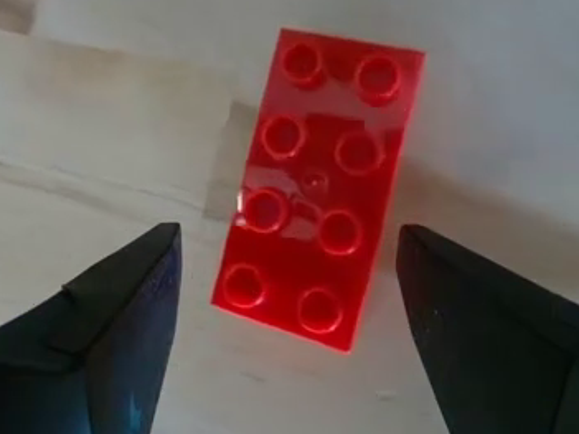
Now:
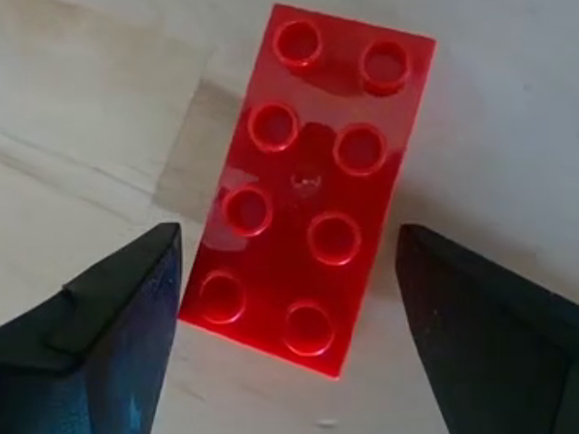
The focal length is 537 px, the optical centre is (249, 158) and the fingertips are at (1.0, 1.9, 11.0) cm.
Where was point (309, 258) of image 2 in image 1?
[318, 249]
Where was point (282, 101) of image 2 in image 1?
[290, 114]
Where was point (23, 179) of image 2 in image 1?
[87, 208]
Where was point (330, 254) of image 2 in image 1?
[337, 246]
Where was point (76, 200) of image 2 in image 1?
[135, 221]
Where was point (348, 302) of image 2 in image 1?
[355, 287]
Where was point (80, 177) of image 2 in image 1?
[135, 201]
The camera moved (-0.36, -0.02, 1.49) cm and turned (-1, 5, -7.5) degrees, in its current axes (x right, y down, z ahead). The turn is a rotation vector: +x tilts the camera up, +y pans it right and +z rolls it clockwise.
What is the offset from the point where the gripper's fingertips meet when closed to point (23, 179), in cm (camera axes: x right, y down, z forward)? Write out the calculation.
Match in image 1: (87, 208)
Lens distortion: small
With the camera's turn undone = (87, 208) rotated by (1, -5, 7.5) degrees = (30, 175)
Parallax in x = 30 - 23 = 7 px, too small to triangulate
Depth by eye ≈ 13.1 cm
Right of the camera = (x - centre x) * depth / focal length = (23 - 249) * 13.1 / 537 = -5.5 cm
Down from the camera = (y - centre y) * depth / focal length = (179 - 158) * 13.1 / 537 = 0.5 cm
Offset = (right, down, depth) - fingertips = (-5.5, 0.5, 13.1) - (1.0, 1.9, 11.0) = (-6.5, -1.4, 2.1) cm
Between the fingers? no
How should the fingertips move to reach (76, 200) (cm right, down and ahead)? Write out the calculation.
Match in image 1: (135, 221)
Lens distortion: small
With the camera's turn undone = (135, 221) rotated by (1, -5, 7.5) degrees = (78, 194)
Parallax in y = 194 - 200 = -6 px, too small to triangulate
Depth by eye ≈ 12.7 cm
Right of the camera = (x - centre x) * depth / focal length = (76 - 249) * 12.7 / 537 = -4.1 cm
Down from the camera = (y - centre y) * depth / focal length = (200 - 158) * 12.7 / 537 = 1.0 cm
Offset = (right, down, depth) - fingertips = (-4.1, 1.0, 12.7) - (1.0, 1.9, 11.0) = (-5.1, -0.9, 1.7) cm
Between the fingers? no
